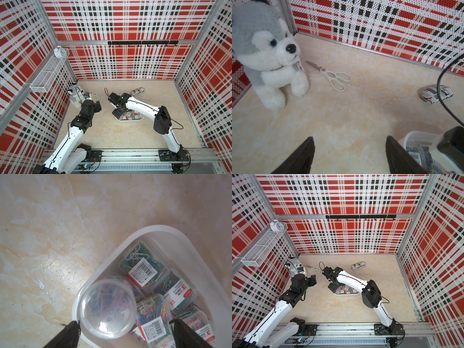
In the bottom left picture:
Prompt: width of the round tub at <107, 306>?
Response: ~2.4 inches

Prompt: From the camera's point of view, which is nearer: the storage box at <186, 251> or the round tub at <107, 306>?
Response: the round tub

Prompt: how far is it the storage box at <186, 251> to the round tub at <107, 306>
Response: ~4.4 inches

